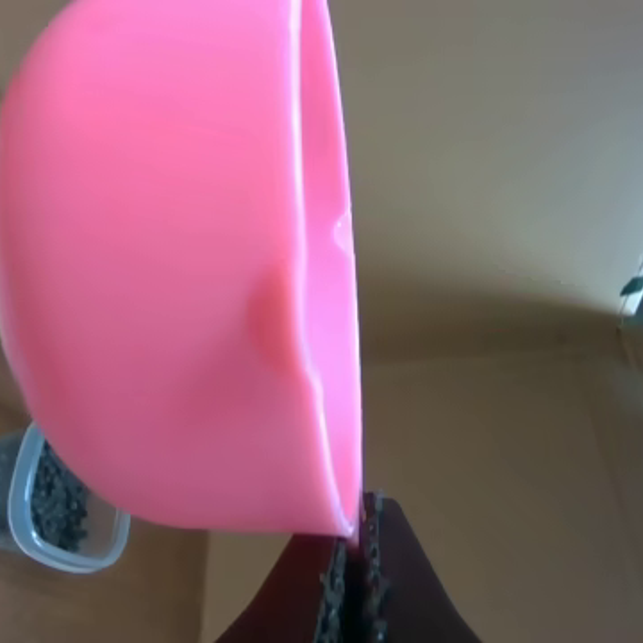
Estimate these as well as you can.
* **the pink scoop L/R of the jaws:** Left
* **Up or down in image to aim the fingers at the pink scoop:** Up
